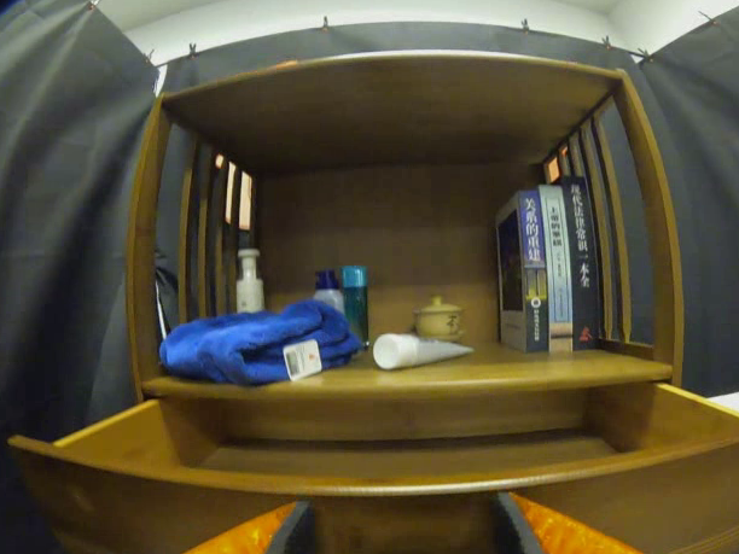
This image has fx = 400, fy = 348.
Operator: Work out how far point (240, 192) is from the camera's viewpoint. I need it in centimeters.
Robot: 65.8 cm
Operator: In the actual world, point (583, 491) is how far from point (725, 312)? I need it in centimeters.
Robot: 136.7 cm
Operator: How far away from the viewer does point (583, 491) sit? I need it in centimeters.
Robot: 12.7 cm
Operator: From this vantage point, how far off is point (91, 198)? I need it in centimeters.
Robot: 97.5 cm
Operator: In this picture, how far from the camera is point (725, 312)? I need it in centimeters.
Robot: 93.7 cm
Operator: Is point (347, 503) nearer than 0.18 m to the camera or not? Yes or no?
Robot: yes
